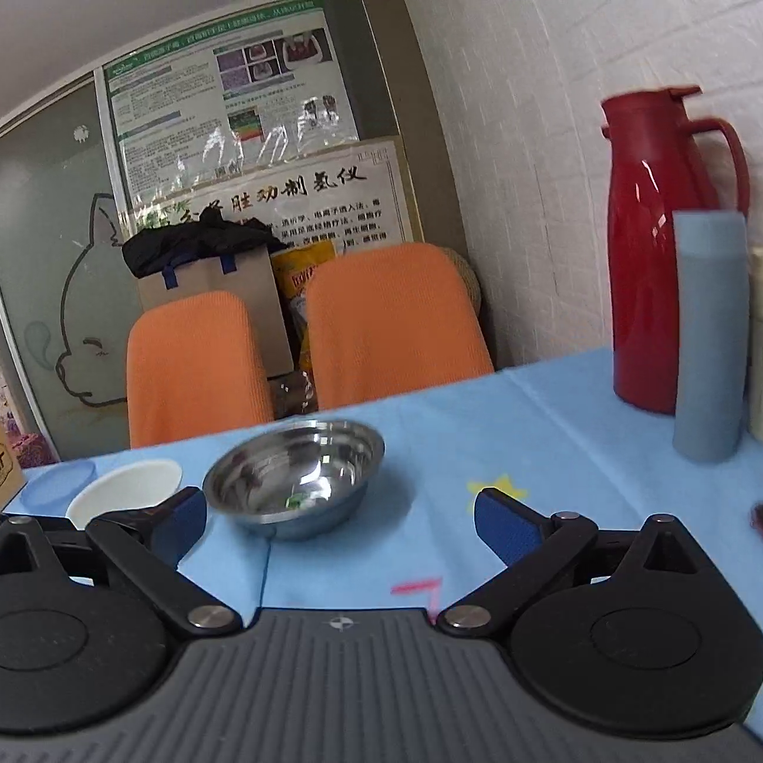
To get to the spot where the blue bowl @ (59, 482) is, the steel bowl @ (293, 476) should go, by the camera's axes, 28.2 cm left, 3.5 cm down and 5.3 cm forward.
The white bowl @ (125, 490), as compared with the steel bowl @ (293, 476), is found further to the left in the image.
